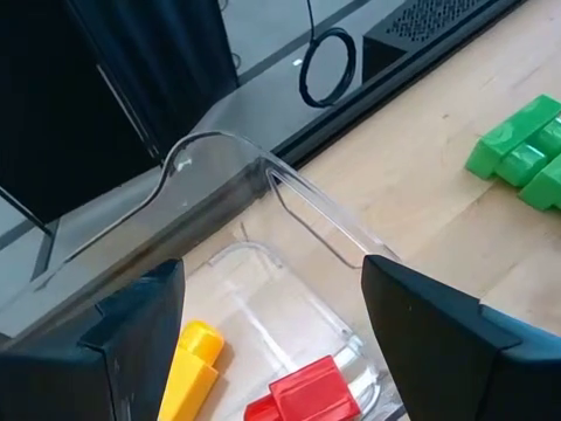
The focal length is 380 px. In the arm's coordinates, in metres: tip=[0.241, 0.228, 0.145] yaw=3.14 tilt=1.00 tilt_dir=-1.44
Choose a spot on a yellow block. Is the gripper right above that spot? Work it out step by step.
Yellow block: at (193, 374)
Where the gripper would land: (302, 380)
Gap right in the image ≈ -0.064 m
Gap up in the image ≈ 0.008 m
Image right, in the arm's axes = (cos(yaw), sin(yaw)) = (cos(3.14), sin(3.14)) = (-1.000, 0.002)
Image up, in the arm's axes = (-sin(yaw), cos(yaw)) = (-0.002, -1.000)
Move = gap right · image right + gap up · image up = -0.064 · (-1.000, 0.002) + 0.008 · (-0.002, -1.000) = (0.064, -0.008) m
New position = tip + move = (0.241, 0.228) + (0.064, -0.008) = (0.305, 0.220) m
Distance to move = √(0.064² + (-0.008)²) = 0.064 m
Lined up (within 0.02 m)? 0.064 ≥ 0.02, so no
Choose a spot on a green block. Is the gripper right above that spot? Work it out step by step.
Green block: at (531, 118)
Where the gripper would land: (302, 380)
Gap right in the image ≈ 0.176 m
Gap up in the image ≈ 0.160 m
Image right, in the arm's axes = (cos(yaw), sin(yaw)) = (cos(3.14), sin(3.14)) = (-1.000, 0.002)
Image up, in the arm's axes = (-sin(yaw), cos(yaw)) = (-0.002, -1.000)
Move = gap right · image right + gap up · image up = 0.176 · (-1.000, 0.002) + 0.160 · (-0.002, -1.000) = (-0.176, -0.160) m
New position = tip + move = (0.241, 0.228) + (-0.176, -0.160) = (0.065, 0.068) m
Distance to move = √((-0.176)² + (-0.160)²) = 0.238 m
Lined up (within 0.02 m)? 0.238 ≥ 0.02, so no
